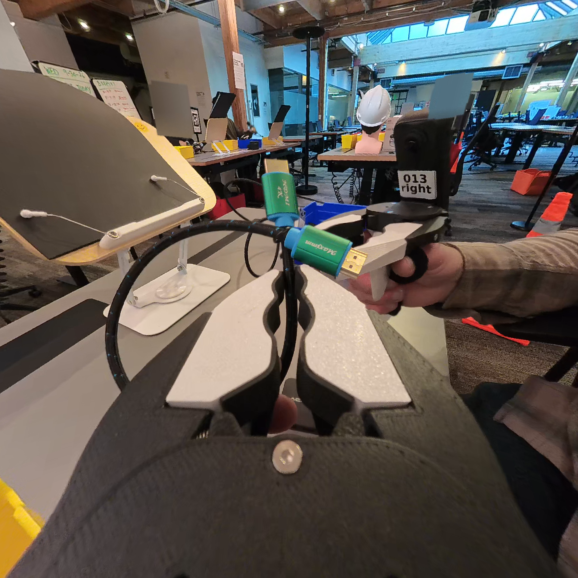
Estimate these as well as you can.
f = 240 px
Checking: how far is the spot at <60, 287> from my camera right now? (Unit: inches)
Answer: It's 74.0 inches away.
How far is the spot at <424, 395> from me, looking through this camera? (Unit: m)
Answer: I'd say 0.064 meters.
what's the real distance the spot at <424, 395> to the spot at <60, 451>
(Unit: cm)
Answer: roughly 39.6 centimeters
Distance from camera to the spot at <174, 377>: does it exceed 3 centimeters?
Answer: Yes
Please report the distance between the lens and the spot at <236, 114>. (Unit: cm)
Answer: 412.6 centimeters from the camera.
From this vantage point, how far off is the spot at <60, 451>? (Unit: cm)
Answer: Roughly 27.6 centimeters from the viewpoint.
